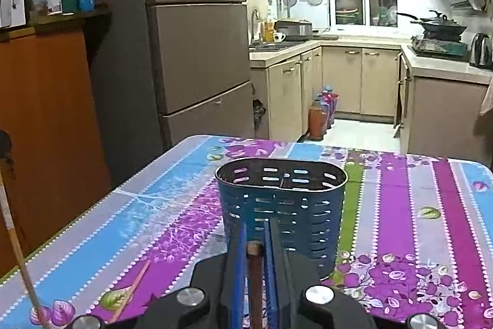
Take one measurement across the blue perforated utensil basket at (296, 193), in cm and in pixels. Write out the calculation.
Real size ≈ 14.1 cm
Opposite edges: (221, 206), (340, 222)
Size in the image = sqrt((340 - 221)^2 + (222 - 206)^2) = 120 px
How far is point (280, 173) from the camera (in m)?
0.434
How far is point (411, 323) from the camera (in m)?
0.065
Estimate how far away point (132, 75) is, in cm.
104.5
